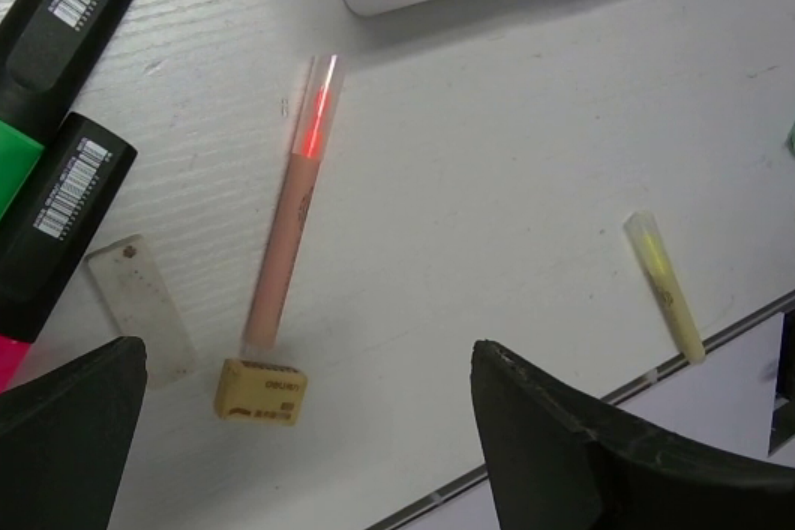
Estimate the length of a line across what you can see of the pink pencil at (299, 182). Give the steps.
Actual size ≈ 11.4 cm
Edges: (258, 347), (332, 56)
Size in the image = √((332 − 258)² + (347 − 56)²) = 300 px
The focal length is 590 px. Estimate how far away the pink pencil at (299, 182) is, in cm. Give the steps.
Distance from the camera = focal length × actual size ÷ size in the image = 590 × 11.4 ÷ 300 = 22.4 cm
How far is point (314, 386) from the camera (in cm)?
25.6
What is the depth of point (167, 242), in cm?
21.4
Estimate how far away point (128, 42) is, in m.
0.192
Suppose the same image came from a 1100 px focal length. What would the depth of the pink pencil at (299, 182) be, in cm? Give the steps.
Distance from the camera = focal length × actual size ÷ size in the image = 1100 × 11.4 ÷ 300 = 41.8 cm
